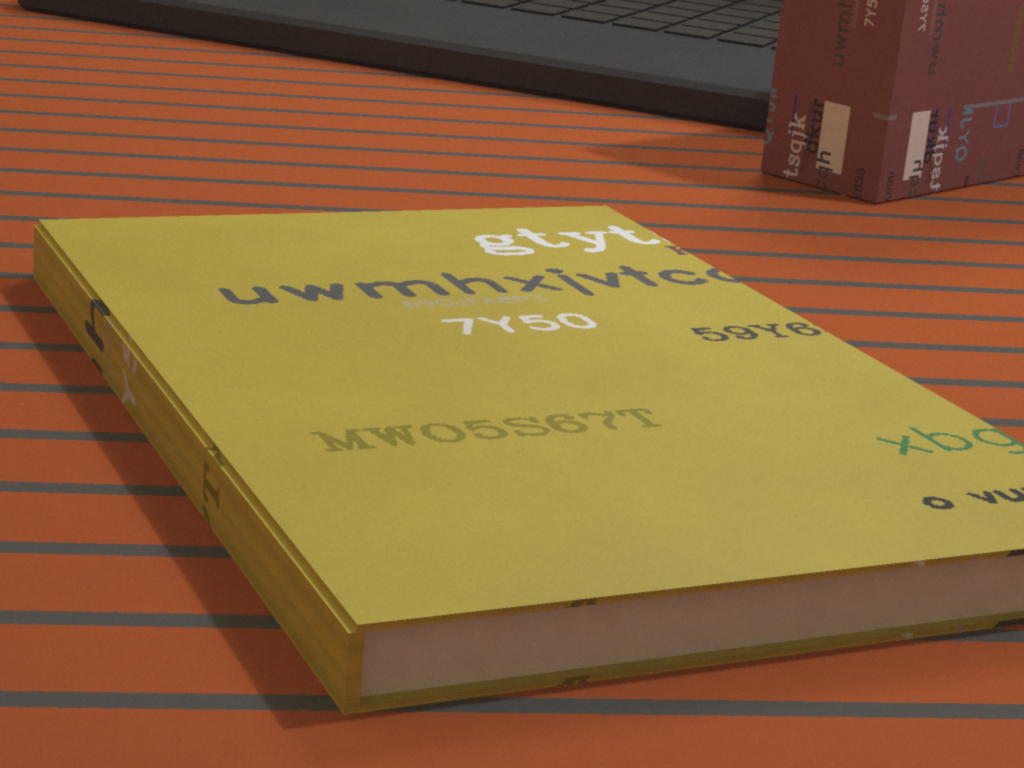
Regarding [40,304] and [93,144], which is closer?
[40,304]

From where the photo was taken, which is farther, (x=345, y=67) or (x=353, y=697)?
(x=345, y=67)

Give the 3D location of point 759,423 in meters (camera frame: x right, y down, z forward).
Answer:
(0.039, 0.006, 0.315)

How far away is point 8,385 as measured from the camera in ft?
1.105

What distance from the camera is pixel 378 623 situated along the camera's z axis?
23.7cm

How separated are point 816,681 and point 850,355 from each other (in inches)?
4.19

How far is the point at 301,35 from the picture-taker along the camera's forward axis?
64.6 centimetres

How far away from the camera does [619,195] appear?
19.87 inches

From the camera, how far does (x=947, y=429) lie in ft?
1.052

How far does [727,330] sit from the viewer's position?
36.2cm

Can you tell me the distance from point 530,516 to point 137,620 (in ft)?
0.177

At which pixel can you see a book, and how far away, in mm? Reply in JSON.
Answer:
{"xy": [533, 447], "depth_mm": 297}

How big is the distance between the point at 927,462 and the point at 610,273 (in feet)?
0.335

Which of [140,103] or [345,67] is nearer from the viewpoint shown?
[140,103]

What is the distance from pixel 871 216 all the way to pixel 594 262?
0.133 meters

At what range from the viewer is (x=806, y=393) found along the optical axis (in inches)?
13.05

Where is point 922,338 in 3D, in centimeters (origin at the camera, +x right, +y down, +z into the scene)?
(8.4, -0.9, 40.9)

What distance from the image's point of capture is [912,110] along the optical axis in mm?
518
